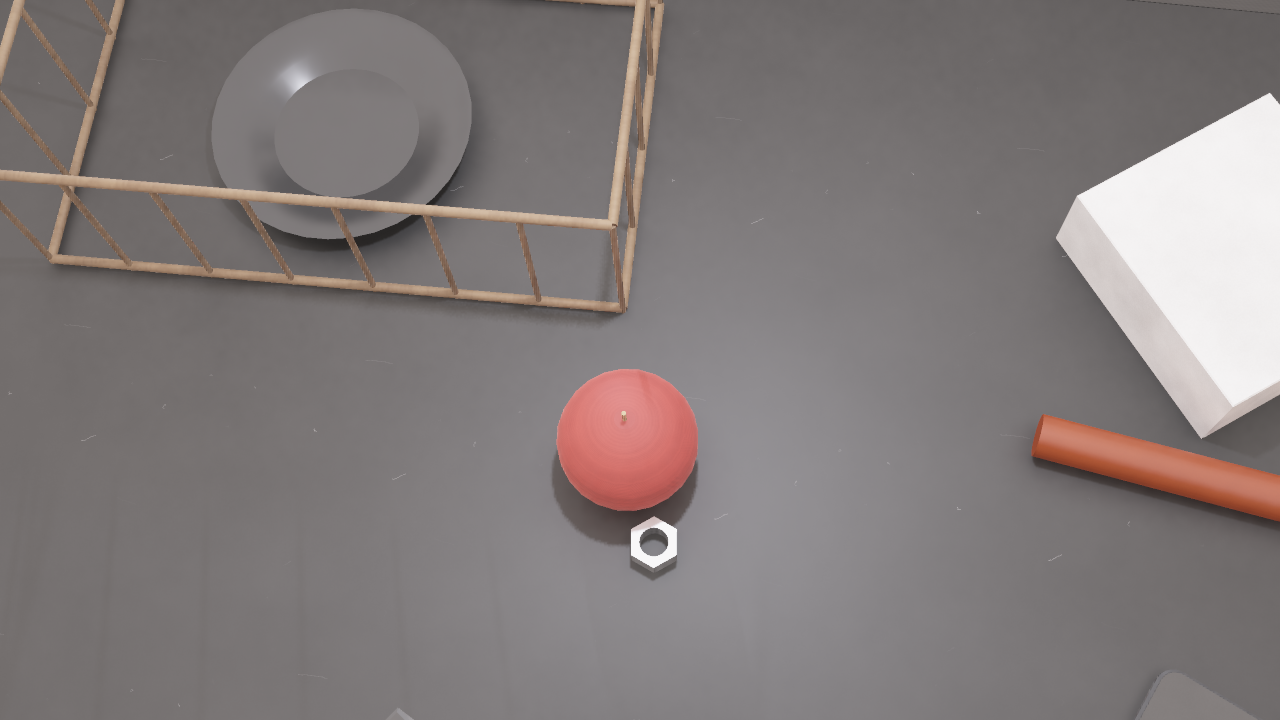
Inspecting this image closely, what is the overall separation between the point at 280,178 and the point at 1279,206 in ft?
1.953

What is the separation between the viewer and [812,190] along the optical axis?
0.947 m

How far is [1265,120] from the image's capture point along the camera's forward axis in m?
0.888

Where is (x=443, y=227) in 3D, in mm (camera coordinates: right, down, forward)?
(-122, -82, 948)

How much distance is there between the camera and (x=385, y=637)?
0.858m

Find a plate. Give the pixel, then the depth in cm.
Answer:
(342,119), 97.3 cm

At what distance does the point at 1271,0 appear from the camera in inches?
56.01

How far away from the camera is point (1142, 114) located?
3.140 feet

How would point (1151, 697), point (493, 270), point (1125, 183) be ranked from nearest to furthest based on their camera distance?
1. point (1151, 697)
2. point (1125, 183)
3. point (493, 270)

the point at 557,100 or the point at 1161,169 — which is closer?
the point at 1161,169

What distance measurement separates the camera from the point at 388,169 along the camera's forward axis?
3.146ft

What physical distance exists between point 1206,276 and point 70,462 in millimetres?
663

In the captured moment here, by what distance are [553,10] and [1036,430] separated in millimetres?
410

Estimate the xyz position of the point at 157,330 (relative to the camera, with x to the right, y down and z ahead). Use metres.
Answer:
(-0.294, -0.018, 0.930)

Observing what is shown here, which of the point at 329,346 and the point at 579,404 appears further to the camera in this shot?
the point at 329,346

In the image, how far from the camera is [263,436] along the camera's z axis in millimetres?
903

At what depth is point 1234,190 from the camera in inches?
34.35
